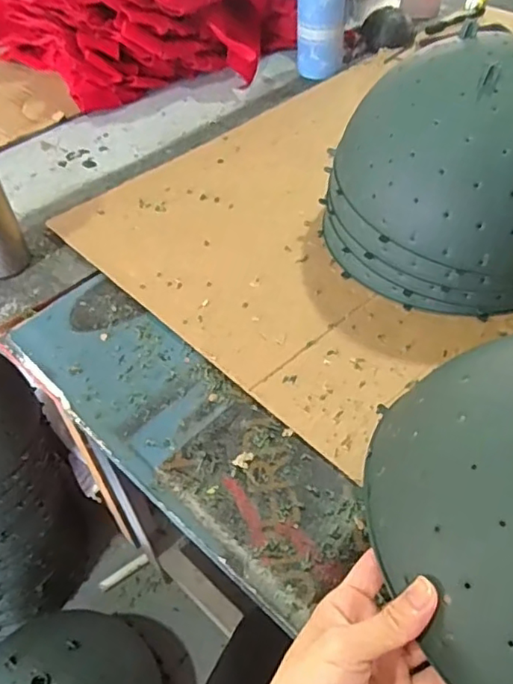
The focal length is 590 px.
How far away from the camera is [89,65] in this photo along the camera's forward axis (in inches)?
38.05

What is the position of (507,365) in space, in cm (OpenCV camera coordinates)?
(15.4, 1.5, 36.1)

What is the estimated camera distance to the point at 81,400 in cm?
59.4

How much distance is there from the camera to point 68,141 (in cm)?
96.0

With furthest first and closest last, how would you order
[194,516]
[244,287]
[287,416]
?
[244,287]
[287,416]
[194,516]

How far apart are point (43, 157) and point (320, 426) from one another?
0.65 metres

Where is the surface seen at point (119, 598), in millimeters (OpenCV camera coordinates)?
(-281, 526, 1192)

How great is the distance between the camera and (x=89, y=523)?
48.04 inches

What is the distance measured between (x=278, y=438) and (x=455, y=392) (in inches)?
8.69

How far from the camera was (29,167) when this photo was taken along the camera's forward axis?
3.002 feet

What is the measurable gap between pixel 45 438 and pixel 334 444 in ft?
2.19

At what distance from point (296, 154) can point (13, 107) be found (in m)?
0.51

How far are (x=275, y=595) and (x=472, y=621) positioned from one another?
18.9 cm

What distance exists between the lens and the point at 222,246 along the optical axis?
2.441ft

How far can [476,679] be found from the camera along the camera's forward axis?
301 mm

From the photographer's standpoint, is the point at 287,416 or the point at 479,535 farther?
the point at 287,416

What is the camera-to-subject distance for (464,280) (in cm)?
60.7

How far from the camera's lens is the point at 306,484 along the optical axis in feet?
1.70

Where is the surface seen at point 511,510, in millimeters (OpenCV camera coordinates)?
(130, 86, 298)

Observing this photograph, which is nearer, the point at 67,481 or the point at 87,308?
the point at 87,308

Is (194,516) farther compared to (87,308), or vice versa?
(87,308)

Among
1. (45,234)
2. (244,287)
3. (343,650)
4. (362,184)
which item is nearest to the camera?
(343,650)

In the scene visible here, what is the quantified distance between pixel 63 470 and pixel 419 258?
819 mm
